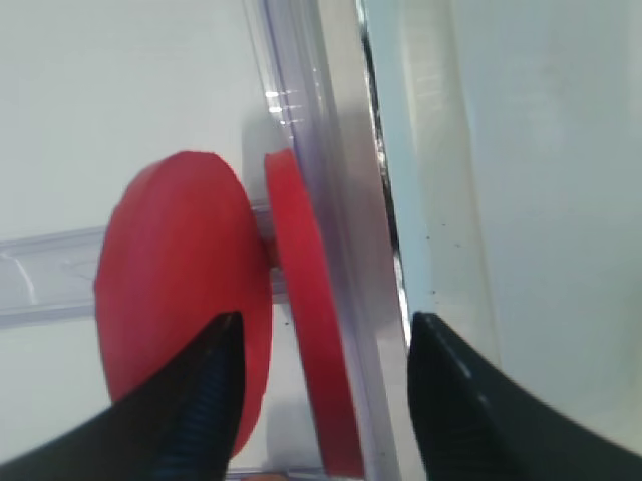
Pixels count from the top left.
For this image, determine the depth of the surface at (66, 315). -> Estimated at 7.9 inches.
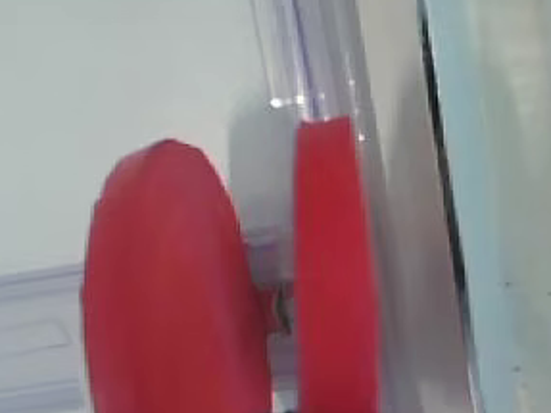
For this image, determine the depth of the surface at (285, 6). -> Estimated at 8.0 inches.
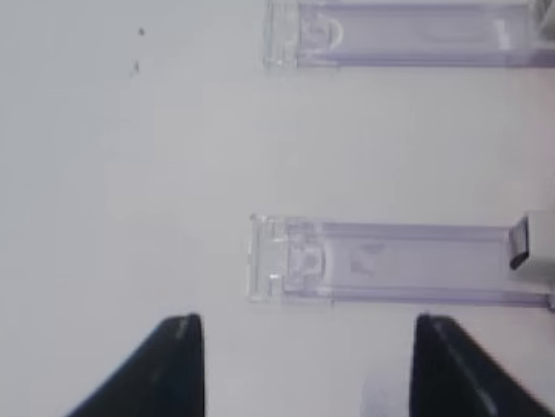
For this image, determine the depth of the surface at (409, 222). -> Estimated at 12.9 inches.
